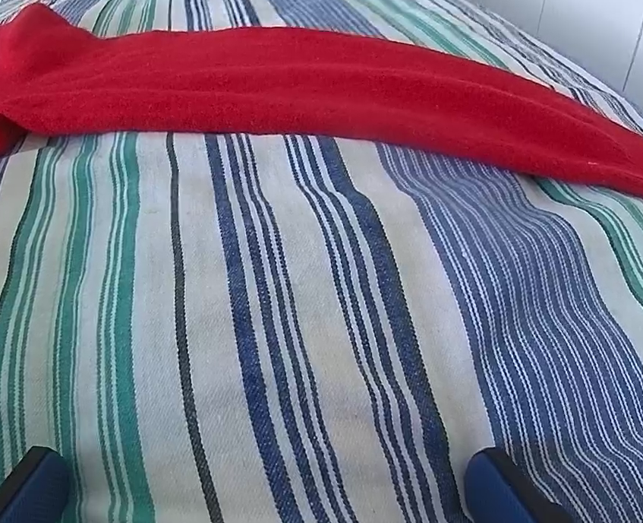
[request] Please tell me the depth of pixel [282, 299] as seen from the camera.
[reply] roughly 12.2 cm
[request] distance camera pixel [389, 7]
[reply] roughly 31.0 cm
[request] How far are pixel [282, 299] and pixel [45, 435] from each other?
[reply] roughly 6.9 cm
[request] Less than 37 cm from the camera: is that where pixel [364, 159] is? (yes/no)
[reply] yes
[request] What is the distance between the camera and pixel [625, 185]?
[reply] roughly 16.5 cm
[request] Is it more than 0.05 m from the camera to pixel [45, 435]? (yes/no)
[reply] yes
